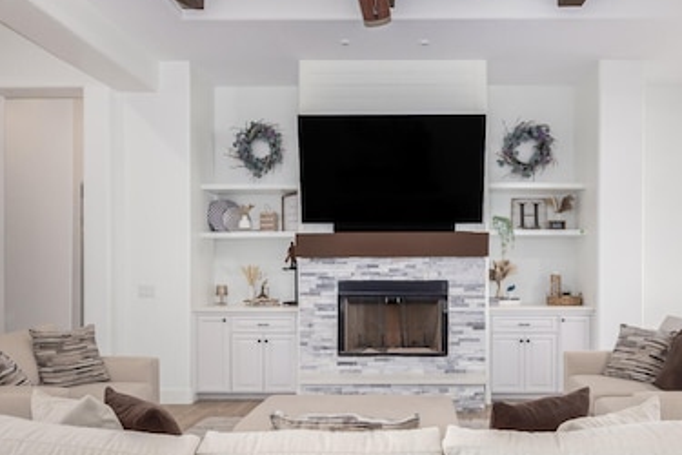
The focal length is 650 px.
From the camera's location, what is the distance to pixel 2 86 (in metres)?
5.79

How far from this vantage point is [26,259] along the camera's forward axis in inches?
278

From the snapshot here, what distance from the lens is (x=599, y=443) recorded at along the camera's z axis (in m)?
1.50

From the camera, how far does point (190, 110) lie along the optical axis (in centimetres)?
585

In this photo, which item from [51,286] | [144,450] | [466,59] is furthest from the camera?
[51,286]

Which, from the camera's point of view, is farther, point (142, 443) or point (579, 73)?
point (579, 73)

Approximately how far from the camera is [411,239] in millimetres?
5569

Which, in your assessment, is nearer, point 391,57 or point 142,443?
point 142,443

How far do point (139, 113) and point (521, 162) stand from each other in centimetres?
345

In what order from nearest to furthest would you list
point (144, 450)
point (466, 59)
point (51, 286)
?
point (144, 450) < point (466, 59) < point (51, 286)

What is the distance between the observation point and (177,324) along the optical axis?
5.77 metres

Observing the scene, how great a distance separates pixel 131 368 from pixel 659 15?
4.30 meters

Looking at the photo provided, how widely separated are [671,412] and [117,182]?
187 inches

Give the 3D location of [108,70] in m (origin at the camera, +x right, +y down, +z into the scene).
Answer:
(-1.76, -1.19, 5.20)

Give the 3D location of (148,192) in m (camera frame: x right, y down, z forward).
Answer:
(-1.67, -0.30, 5.85)

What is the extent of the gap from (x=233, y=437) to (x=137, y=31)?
13.6 feet

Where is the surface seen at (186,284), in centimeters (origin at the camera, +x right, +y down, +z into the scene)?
(-134, 51, 577)

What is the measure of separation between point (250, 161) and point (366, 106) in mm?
1257

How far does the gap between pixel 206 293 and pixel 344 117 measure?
6.92 ft

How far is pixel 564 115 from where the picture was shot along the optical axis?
6154 mm

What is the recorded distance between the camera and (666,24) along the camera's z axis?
455 cm

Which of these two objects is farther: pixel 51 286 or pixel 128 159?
pixel 51 286

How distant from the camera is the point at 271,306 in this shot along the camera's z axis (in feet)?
19.5
